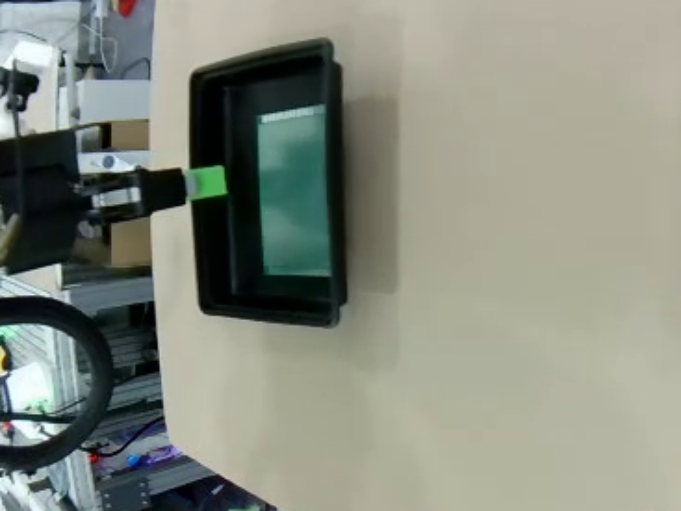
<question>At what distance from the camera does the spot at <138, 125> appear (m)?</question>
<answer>about 1.77 m</answer>
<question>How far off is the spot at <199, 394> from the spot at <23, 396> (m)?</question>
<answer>about 1.13 m</answer>
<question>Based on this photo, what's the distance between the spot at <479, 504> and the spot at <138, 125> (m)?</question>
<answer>about 1.60 m</answer>
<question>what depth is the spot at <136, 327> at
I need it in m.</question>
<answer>about 2.26 m</answer>
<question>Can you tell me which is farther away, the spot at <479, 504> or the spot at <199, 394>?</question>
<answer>the spot at <199, 394></answer>
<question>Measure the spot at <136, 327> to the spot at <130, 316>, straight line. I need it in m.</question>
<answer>about 0.05 m</answer>
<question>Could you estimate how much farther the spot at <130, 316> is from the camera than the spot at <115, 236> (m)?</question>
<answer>about 0.57 m</answer>
